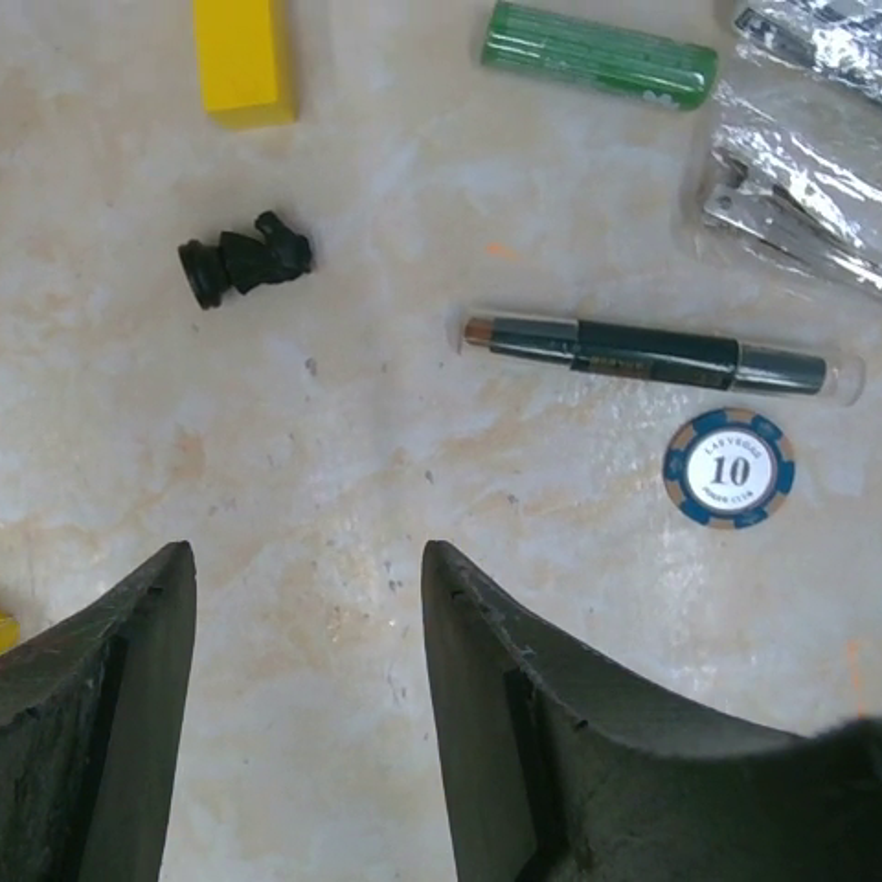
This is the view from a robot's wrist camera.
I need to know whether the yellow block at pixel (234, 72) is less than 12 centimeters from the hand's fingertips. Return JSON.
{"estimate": false}
